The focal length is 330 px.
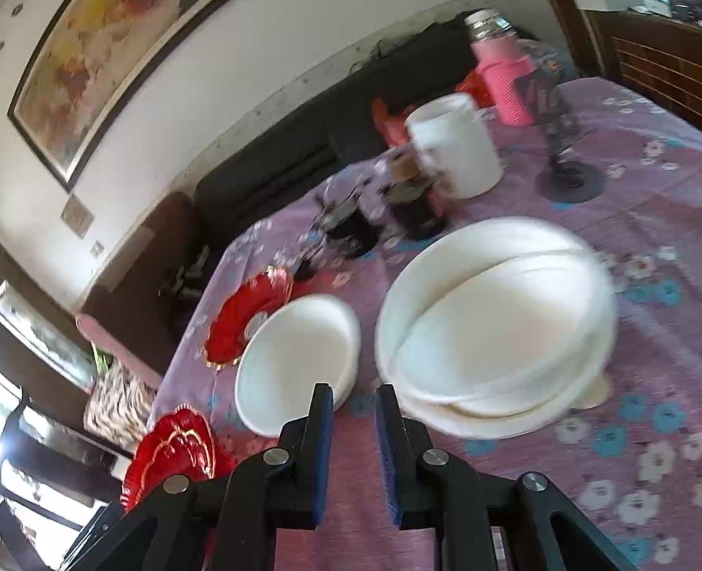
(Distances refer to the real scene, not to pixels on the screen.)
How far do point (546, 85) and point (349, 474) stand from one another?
393 mm

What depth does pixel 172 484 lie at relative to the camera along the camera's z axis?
0.060m

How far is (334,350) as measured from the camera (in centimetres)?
29.7

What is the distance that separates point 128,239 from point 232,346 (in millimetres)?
1344

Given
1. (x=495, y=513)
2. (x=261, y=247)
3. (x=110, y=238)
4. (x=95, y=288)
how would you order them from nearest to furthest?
(x=495, y=513), (x=261, y=247), (x=95, y=288), (x=110, y=238)

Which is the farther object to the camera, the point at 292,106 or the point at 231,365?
the point at 292,106

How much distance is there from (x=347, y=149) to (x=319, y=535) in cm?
134.9

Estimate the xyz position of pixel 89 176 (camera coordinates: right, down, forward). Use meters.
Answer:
(-1.756, -0.774, 1.594)

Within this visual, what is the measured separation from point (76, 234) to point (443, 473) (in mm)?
2887

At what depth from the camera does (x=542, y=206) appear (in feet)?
0.934

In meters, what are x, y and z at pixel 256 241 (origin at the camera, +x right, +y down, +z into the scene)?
(-0.192, -0.091, 0.647)

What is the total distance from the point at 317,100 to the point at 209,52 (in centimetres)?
66.5

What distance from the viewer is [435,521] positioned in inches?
2.29

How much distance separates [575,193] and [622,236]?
8.0cm

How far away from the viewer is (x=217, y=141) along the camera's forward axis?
155.7cm

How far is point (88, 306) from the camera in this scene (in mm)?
1013

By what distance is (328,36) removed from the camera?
47.89 inches

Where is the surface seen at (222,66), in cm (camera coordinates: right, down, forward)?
(-63.9, -111.7, 128.8)

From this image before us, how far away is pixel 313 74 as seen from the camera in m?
1.346

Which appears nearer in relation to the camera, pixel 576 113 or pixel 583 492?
pixel 583 492

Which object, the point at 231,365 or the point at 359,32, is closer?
the point at 231,365

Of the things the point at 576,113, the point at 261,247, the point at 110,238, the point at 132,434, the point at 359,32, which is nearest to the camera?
the point at 576,113

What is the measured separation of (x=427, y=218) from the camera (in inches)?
13.20
